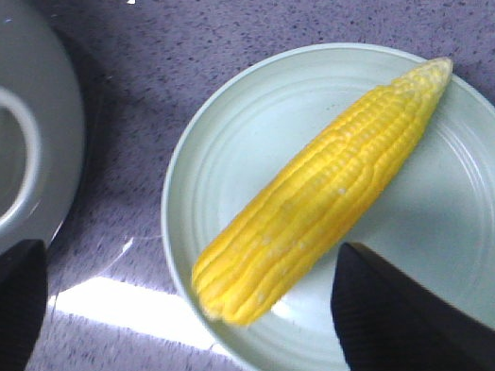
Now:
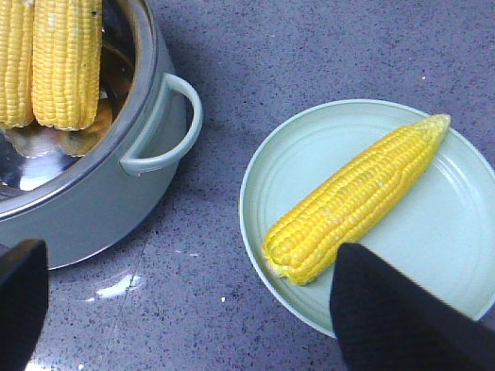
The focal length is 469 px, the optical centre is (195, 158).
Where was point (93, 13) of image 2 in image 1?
out of view
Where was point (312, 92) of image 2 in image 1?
[258, 32]
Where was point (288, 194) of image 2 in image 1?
[230, 192]
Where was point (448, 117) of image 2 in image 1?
[448, 63]
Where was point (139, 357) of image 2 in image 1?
out of view
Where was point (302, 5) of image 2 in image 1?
out of view
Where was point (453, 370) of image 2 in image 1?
on the gripper
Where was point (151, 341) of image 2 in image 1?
out of view
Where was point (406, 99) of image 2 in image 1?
[392, 24]
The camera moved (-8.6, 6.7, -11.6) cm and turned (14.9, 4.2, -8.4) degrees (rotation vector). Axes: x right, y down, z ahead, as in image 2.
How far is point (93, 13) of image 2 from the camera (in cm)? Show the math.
Same point in image 1: out of view, so can't triangulate
Depth by eye ≈ 34.6 cm
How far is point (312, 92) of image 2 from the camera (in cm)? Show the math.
Same point in image 1: (258, 32)
Lens distortion: small
With the camera's turn undone = (258, 32) rotated by (-14.9, -4.2, 8.4) degrees = (230, 165)
Disparity in x = 230 - 312 = -82 px
Pixels from centre = 230 - 195 = 35 px
Depth = (focal length * move right - pixels from centre * move ahead) / disparity = (469 * (-8.6) - 35 * (-11.6)) / (-82) = (-4033.4 - (-406)) / (-82) = -3627.4 / (-82) = 44.2 cm
